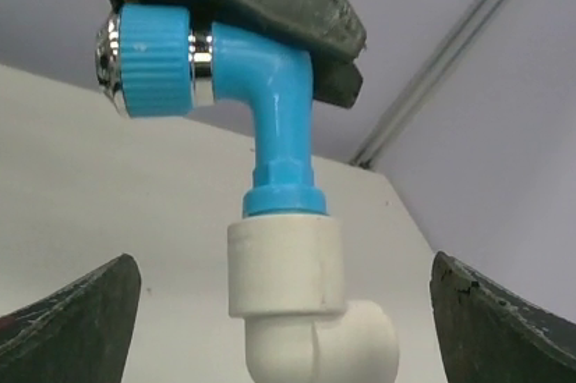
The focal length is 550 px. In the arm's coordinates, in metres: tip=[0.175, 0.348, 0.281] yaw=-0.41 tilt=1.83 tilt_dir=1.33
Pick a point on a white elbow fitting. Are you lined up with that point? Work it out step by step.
White elbow fitting: pixel (320, 351)
Spot straight below the gripper: (263, 297)
Gap right in the image: about 0.020 m
Gap up in the image: about -0.010 m
Image right, in the arm's axes = (cos(yaw), sin(yaw)) = (cos(-0.41), sin(-0.41)) = (0.917, -0.399)
Image up, in the arm's axes = (-sin(yaw), cos(yaw)) = (0.399, 0.917)
Move = gap right * image right + gap up * image up = 0.020 * (0.917, -0.399) + (-0.010) * (0.399, 0.917) = (0.014, -0.017) m
Goal = tip + move = (0.175, 0.348) + (0.014, -0.017) = (0.189, 0.331) m
Distance to move = sqrt(0.014^2 + (-0.017)^2) = 0.022 m
Lined up (within 0.02 m)? 0.022 >= 0.02, so no
